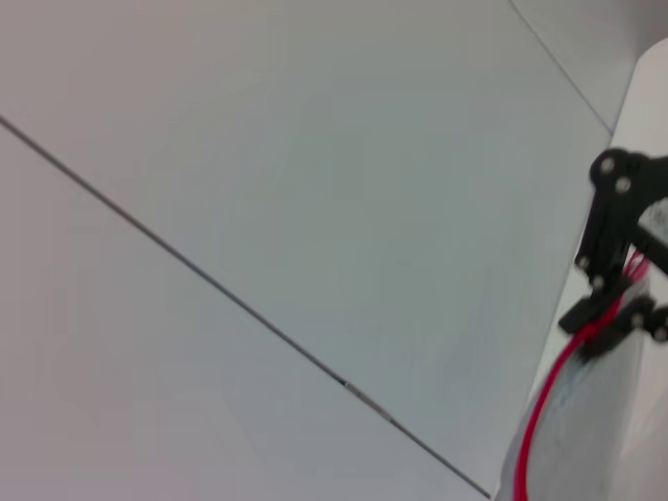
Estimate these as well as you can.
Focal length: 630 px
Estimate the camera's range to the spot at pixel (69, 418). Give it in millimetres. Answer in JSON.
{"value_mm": 323}
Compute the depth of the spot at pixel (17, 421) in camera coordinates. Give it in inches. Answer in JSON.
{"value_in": 12.2}
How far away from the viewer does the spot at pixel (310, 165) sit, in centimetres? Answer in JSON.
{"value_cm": 41.6}
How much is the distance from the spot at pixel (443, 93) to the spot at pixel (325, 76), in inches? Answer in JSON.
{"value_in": 4.3}
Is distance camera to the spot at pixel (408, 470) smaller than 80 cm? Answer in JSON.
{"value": true}
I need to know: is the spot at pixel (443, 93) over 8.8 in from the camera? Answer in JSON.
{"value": true}
